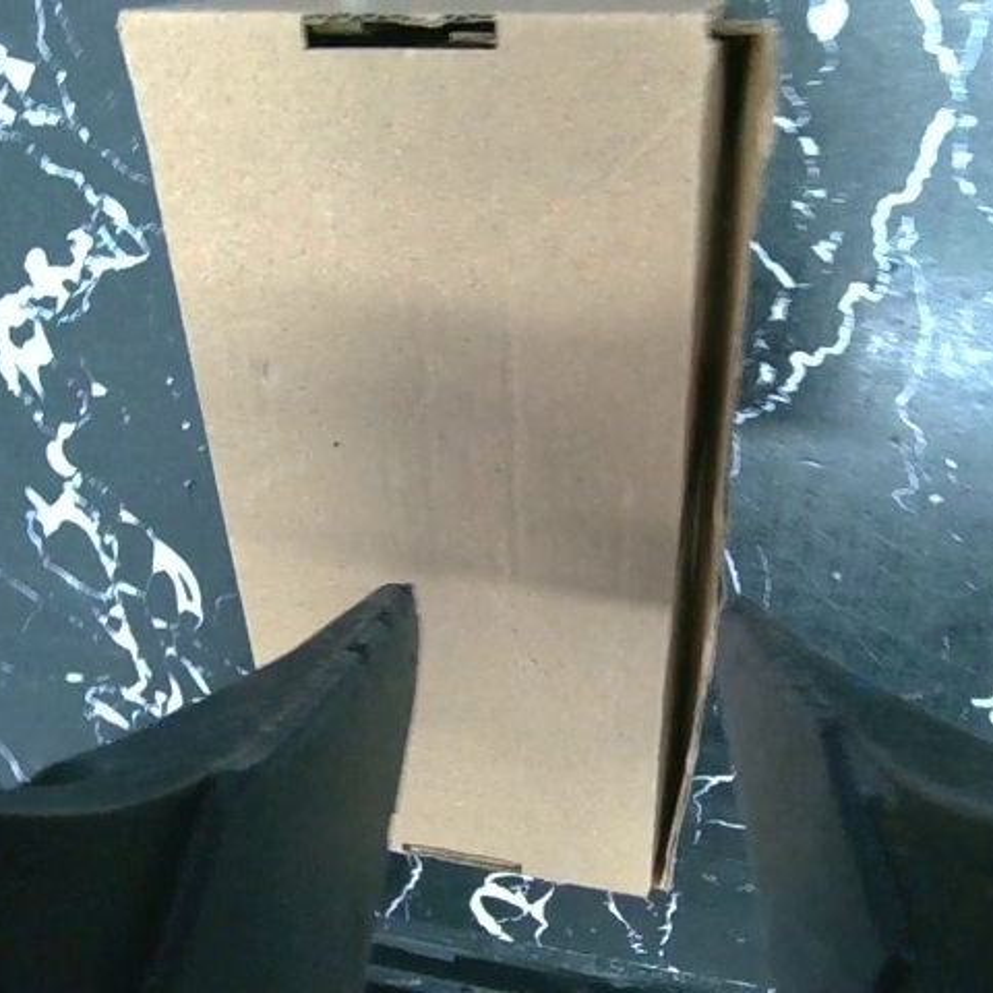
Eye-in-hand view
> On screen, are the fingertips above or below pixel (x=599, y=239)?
Below.
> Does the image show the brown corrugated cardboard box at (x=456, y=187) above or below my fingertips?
Above.
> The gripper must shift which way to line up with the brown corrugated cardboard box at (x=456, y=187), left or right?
Left.
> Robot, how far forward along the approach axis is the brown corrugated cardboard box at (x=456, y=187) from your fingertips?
Roughly 39 mm.
